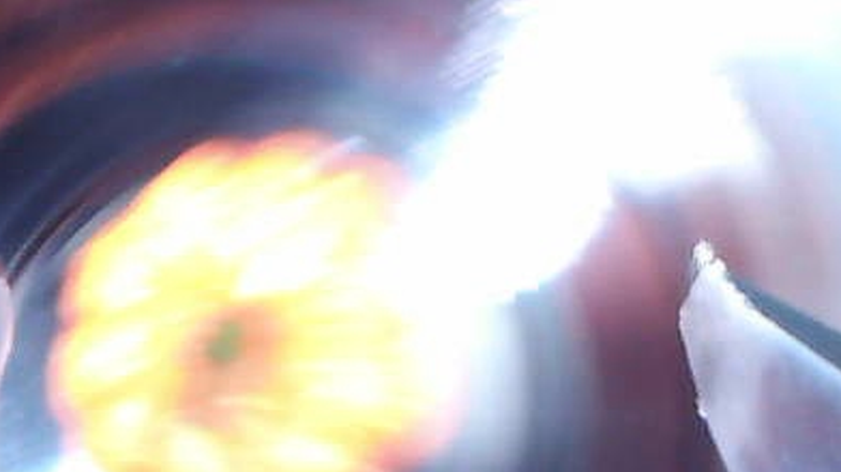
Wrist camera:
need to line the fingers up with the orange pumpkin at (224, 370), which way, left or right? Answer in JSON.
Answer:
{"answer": "left"}
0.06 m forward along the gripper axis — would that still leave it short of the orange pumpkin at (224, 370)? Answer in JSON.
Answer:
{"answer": false}
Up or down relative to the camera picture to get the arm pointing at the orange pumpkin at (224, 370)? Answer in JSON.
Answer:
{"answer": "down"}
